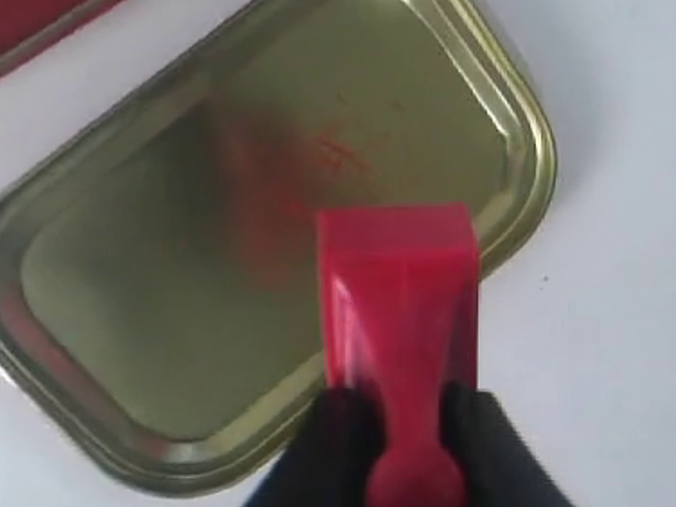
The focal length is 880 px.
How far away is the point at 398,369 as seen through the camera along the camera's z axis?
0.337 feet

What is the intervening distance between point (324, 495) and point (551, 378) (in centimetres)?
16.2

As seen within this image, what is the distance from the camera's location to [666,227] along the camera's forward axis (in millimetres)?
237

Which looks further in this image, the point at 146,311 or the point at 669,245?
the point at 669,245

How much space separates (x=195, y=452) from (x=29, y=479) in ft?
0.124

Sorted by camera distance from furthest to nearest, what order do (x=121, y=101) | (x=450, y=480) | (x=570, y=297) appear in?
(x=570, y=297) > (x=121, y=101) > (x=450, y=480)

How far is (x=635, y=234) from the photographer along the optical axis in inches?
9.27

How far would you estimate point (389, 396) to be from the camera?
10.1cm

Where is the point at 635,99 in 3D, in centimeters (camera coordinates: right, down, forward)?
(7.8, -4.0, 22.7)

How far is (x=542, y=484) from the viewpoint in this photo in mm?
90

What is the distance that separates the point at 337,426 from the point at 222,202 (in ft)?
0.381

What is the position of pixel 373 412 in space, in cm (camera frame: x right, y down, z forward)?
(0.4, 1.9, 10.6)

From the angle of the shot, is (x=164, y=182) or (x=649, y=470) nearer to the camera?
(x=164, y=182)

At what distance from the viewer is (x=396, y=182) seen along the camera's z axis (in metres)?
0.219

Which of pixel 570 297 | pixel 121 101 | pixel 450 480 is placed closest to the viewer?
pixel 450 480

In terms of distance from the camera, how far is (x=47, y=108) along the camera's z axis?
0.200 metres

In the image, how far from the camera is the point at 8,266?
8.03 inches

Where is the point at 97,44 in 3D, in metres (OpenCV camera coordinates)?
(-0.053, -0.047, 0.199)

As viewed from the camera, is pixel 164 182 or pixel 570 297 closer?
pixel 164 182

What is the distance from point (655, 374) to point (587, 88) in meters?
0.083

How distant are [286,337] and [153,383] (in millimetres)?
33

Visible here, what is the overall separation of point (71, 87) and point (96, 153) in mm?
15

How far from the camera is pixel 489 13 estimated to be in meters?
0.215
